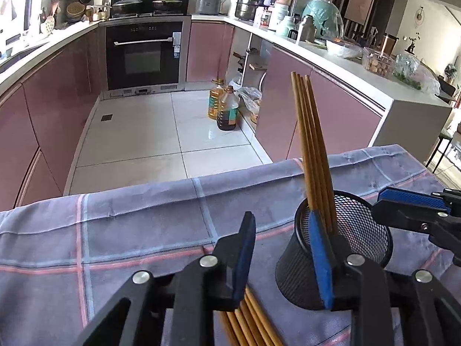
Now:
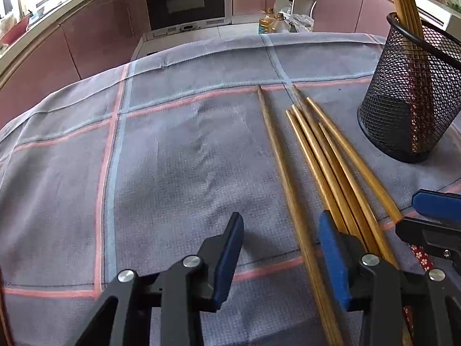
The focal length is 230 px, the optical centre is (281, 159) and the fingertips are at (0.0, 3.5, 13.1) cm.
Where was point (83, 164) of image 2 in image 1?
[65, 305]
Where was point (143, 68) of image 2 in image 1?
[94, 212]
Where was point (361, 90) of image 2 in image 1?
[282, 243]
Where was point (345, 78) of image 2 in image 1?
[269, 228]
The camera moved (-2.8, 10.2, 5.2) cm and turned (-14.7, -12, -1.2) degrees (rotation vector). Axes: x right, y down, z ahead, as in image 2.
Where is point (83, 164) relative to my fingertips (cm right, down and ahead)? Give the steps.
Same point in image 1: (65, 305)
Lens distortion: too large to triangulate
Depth ≈ 13.7 cm
Right of the camera ≈ -16.3 cm
Down from the camera ≈ 0.4 cm
From the fingertips = (right, down, depth) - fingertips = (-16.3, 0.4, 13.7) - (0.0, 3.5, 13.1) = (-16.3, -3.1, 0.6) cm
Is that point where the fingertips would close? no
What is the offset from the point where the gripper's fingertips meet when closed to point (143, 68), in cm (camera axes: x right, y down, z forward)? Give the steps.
Same point in image 1: (94, 212)
Lens distortion: too large to triangulate
Depth ≈ 20.9 cm
Right of the camera ≈ -15.4 cm
Down from the camera ≈ -10.2 cm
From the fingertips = (right, down, depth) - fingertips = (-15.4, -10.2, 20.9) - (0.0, 3.5, 13.1) = (-15.4, -13.7, 7.8) cm
Is that point where the fingertips would close? no
